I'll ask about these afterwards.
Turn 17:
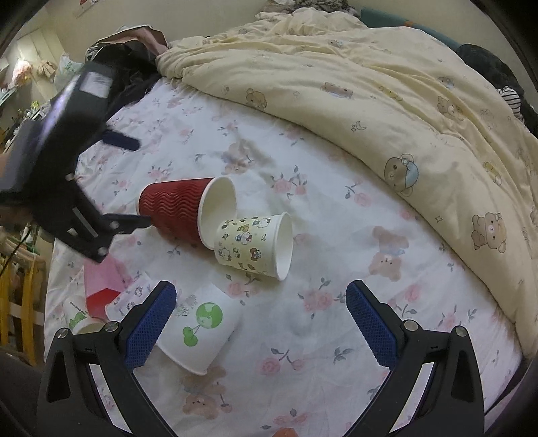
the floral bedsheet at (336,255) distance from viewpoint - 221 mm
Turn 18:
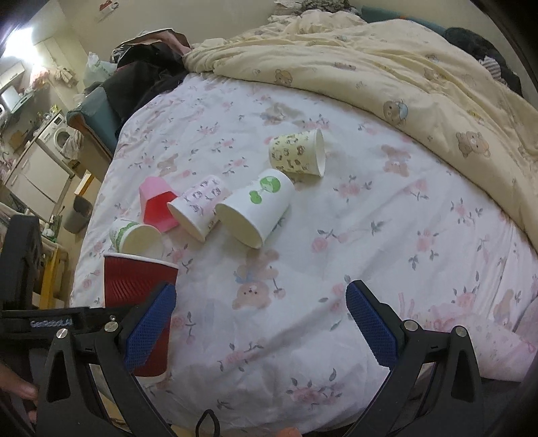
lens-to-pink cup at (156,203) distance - 261 mm
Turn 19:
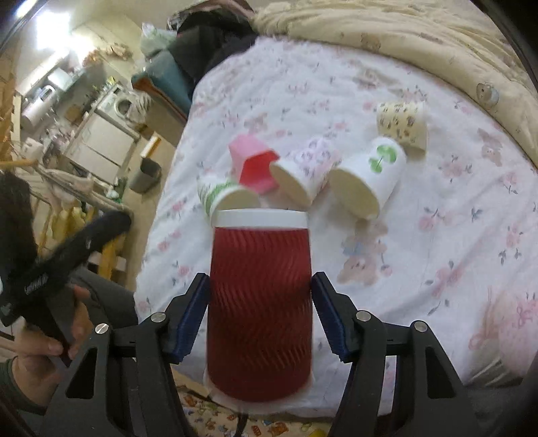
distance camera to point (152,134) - 1004 mm
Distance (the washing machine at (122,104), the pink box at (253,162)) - 2911 mm
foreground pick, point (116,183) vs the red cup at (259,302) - the red cup at (259,302)
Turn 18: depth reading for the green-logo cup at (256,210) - 211 mm
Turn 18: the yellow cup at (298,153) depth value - 259 mm
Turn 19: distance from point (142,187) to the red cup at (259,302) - 1659 mm
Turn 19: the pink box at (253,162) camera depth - 253 mm
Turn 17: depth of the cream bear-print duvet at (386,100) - 265 mm
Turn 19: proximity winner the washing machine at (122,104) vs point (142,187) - point (142,187)
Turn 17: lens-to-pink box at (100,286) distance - 188 mm
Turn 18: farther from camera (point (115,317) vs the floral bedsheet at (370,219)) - the floral bedsheet at (370,219)
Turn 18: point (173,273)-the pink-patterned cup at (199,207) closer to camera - point (173,273)
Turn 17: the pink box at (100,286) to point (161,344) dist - 120 mm
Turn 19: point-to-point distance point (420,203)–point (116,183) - 2557 mm
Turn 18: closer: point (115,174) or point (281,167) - point (281,167)
